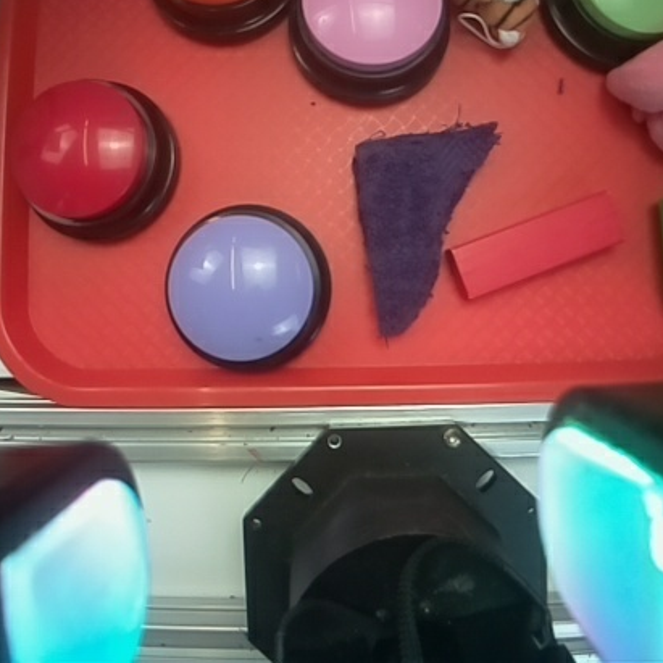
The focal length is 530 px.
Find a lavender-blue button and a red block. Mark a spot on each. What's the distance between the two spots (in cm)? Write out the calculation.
Lavender-blue button: at (244, 281), depth ≈ 25.8 cm
Red block: at (537, 247), depth ≈ 28.1 cm
Gap in the image plane ≈ 15.2 cm
Depth gap = 28.1 - 25.8 = 2.3 cm
Total distance = sqrt(gap in the image plane^2 + depth gap^2) = sqrt(15.2^2 + 2.3^2) = 15.4 cm
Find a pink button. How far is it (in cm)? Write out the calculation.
Location: (373, 8)
Edge pixels: (299, 8), (444, 8)
Span in the image = 444 - 299 = 145 px
True span ≈ 7.3 cm
Depth = focal length * true span / span in the image = 530 * 7.3 / 145 = 26.7 cm
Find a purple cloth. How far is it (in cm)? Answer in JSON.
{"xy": [413, 216], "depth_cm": 27.6}
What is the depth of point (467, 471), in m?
0.26
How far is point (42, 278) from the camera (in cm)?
28.8
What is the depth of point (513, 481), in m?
0.26
